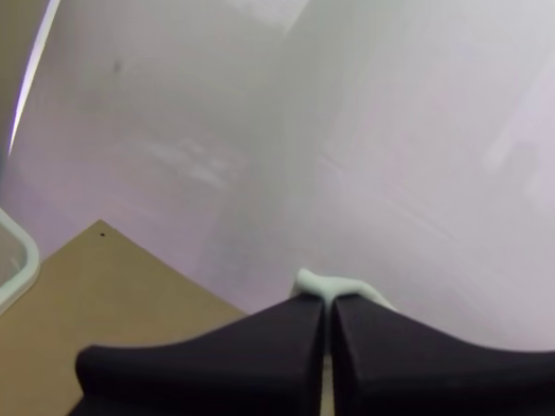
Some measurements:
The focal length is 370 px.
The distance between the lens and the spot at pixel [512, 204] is 50 cm.
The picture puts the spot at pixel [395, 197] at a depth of 54 cm.
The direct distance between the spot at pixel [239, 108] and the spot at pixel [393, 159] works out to 24 cm.
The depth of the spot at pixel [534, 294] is 54 cm.
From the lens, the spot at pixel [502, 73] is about 44 cm away.
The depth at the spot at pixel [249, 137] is 55 cm.
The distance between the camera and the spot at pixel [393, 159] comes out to 52 cm.
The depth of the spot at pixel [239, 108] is 54 cm.
